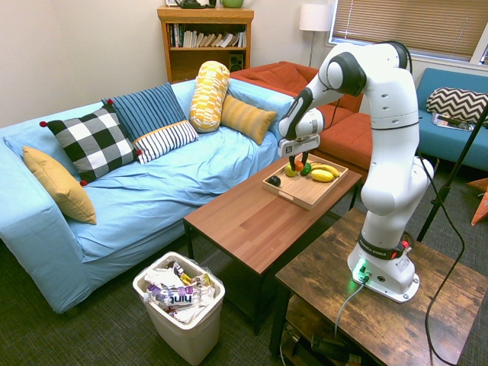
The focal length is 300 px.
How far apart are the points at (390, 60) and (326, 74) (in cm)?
19.3
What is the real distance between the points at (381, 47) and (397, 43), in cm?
5.6
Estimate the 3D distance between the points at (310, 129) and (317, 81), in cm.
21.4
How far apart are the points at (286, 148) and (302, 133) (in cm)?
16.4
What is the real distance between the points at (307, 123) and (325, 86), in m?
0.203
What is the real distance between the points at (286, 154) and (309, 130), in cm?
19.7
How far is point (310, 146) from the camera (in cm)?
133.9
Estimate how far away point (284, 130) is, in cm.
113.0
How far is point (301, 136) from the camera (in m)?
1.141
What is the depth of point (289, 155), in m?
1.315
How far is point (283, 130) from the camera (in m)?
1.138
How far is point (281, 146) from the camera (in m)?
1.281
